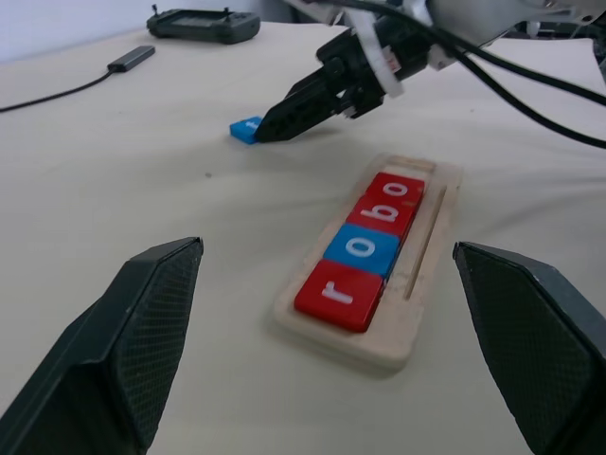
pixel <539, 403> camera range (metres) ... 0.068
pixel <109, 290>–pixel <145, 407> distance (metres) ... 0.022
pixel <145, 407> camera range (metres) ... 0.067
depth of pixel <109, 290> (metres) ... 0.067
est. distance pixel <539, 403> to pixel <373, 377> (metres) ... 0.089
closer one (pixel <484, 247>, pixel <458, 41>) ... pixel <484, 247>
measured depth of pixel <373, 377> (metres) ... 0.151
